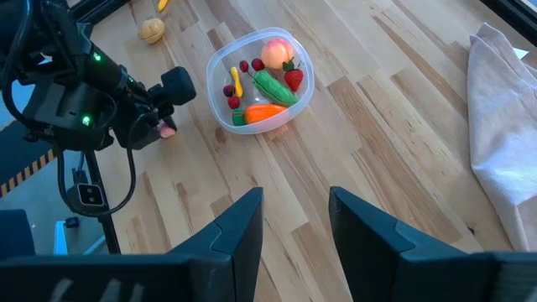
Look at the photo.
Q1. How far ahead, along the approach direction, is the orange carrot at pixel (264, 112) from the gripper fingers? Measure in metres. A rough figure will do.
A1. Close to 0.34 m.

Q2. Figure out whether the orange carrot at pixel (264, 112) lies left or right of the hand.
A2. The orange carrot at pixel (264, 112)? left.

